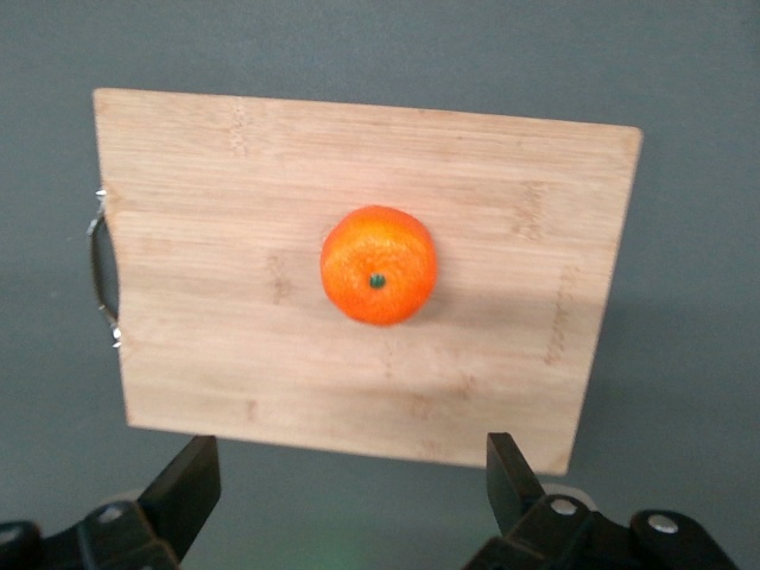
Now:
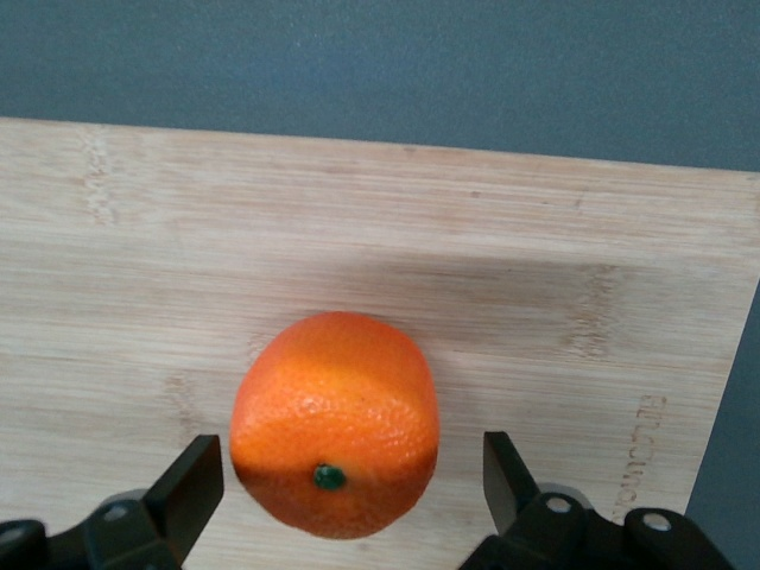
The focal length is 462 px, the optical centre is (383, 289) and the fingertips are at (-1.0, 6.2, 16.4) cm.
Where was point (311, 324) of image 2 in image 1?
[364, 212]
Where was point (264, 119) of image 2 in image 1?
[334, 94]
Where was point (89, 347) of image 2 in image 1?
[222, 235]
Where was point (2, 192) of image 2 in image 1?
[180, 137]
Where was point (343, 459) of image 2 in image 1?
[386, 271]
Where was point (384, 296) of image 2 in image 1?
[405, 200]
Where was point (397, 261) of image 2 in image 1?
[413, 179]
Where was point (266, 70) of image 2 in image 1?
[337, 66]
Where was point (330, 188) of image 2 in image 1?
[375, 134]
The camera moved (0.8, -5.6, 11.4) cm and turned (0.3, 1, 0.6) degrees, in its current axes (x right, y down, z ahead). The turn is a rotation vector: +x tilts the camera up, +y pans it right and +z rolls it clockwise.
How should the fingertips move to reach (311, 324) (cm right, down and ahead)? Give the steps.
Match in image 1: (364, 212)
Lens distortion: small
With the camera's turn undone = (364, 212) rotated by (-0.3, -1, -0.6) degrees = (355, 215)
Parallax in y = 215 - 324 = -109 px
Pixels from centre = 215 - 289 = -74 px
Depth = (focal length × move down - pixels from centre × move ahead) / parallax = (462 × (-5.6) - (-74) × 11.4) / (-109) = (-2587.2 - (-843.6)) / (-109) = -1743.6 / (-109) = 16.0 cm
Right of the camera = (x - centre x) × depth / focal length = (311 - 383) × 16.0 / 462 = -2.5 cm
Down from the camera = (y - centre y) × depth / focal length = (324 - 289) × 16.0 / 462 = 1.2 cm
Offset = (right, down, depth) - fingertips = (-2.5, 1.2, 16.0) - (-1.0, 6.2, 16.4) = (-1.5, -5.0, -0.4) cm
Between the fingers? no
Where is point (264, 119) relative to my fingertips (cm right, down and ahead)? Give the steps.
Match in image 1: (334, 94)
Lens distortion: small
With the camera's turn undone = (334, 94) rotated by (-0.3, -1, -0.6) degrees = (324, 97)
Parallax in x = 324 - 264 = 60 px
Pixels from centre = 324 - 383 = -59 px
Depth = (focal length × move right - pixels from centre × move ahead) / parallax = (462 × 0.8 - (-59) × 11.4) / 60 = (369.6 - (-672.6)) / 60 = 1042.2 / 60 = 17.4 cm
Right of the camera = (x - centre x) × depth / focal length = (264 - 383) × 17.4 / 462 = -4.5 cm
Down from the camera = (y - centre y) × depth / focal length = (119 - 289) × 17.4 / 462 = -6.4 cm
Offset = (right, down, depth) - fingertips = (-4.5, -6.4, 17.4) - (-1.0, 6.2, 16.4) = (-3.5, -12.6, 1.0) cm
Between the fingers? no
